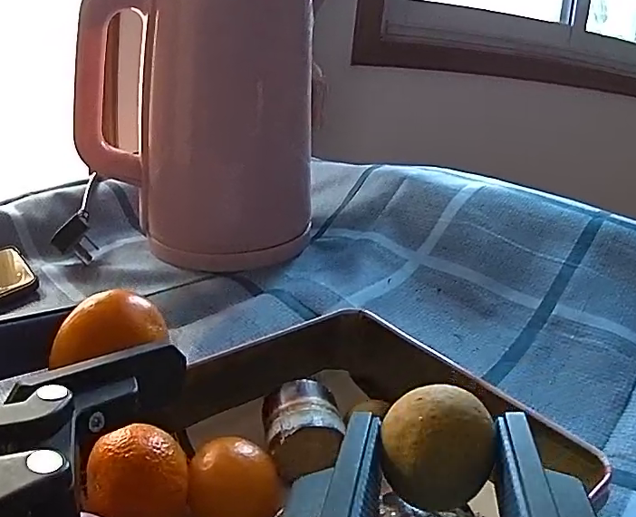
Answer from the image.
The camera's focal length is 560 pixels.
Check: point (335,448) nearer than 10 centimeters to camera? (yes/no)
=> No
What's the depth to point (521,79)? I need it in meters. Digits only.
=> 1.228
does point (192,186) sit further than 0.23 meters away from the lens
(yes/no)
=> Yes
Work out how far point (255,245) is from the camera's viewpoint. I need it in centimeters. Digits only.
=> 41.1
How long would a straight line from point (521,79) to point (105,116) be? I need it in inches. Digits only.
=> 37.1
